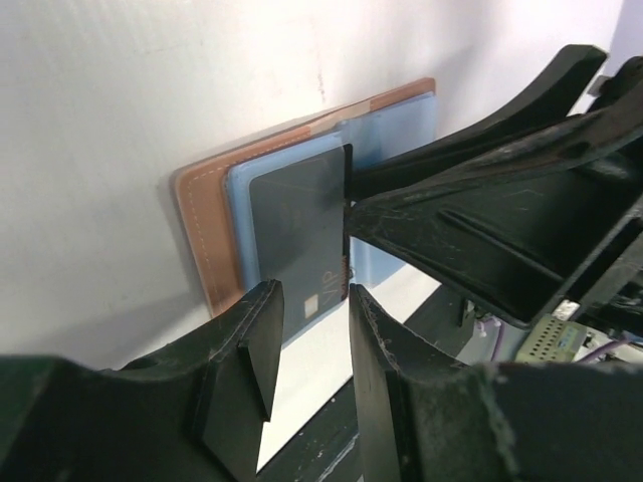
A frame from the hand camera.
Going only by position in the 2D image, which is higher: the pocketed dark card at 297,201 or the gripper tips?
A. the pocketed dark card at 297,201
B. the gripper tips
A
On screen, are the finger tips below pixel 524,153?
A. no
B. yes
B
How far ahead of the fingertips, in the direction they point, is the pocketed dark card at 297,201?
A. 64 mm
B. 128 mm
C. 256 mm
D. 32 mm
D
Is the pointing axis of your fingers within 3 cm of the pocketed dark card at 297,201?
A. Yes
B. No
A
